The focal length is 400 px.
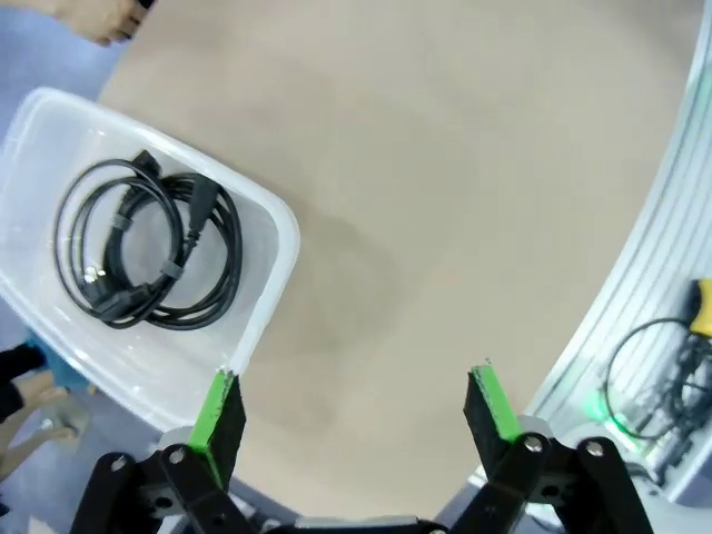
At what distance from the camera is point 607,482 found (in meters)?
0.075

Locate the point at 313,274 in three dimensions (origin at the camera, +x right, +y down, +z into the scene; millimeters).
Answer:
(-40, -1, 385)

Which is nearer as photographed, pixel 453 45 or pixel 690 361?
pixel 453 45

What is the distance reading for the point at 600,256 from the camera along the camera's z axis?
1.169 ft

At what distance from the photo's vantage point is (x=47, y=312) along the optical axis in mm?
313

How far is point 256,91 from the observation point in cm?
37.0

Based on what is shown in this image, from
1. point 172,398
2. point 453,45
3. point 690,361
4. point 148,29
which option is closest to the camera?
point 172,398

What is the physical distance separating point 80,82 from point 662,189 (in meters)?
2.026

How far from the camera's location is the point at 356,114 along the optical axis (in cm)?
36.4

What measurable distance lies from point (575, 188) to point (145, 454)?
70.18 inches

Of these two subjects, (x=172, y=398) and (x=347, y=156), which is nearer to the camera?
(x=172, y=398)

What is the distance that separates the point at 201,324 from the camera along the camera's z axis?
348 mm

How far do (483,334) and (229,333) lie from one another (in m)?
0.250

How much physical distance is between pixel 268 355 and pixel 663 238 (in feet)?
1.889

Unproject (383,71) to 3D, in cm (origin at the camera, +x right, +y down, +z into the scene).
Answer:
(2.7, -19.7, 35.7)

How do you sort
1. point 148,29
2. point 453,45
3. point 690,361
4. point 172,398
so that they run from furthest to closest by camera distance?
point 690,361 → point 148,29 → point 453,45 → point 172,398

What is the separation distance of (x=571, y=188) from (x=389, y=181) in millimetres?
181

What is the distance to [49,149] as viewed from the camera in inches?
12.98

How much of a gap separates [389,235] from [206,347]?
21.6 cm

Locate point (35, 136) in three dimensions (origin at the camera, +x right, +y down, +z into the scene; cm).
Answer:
(-32.7, -14.2, 30.1)

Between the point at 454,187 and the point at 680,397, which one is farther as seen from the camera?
the point at 680,397

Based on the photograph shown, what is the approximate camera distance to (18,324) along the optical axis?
147.4cm

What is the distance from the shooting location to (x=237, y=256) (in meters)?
0.348
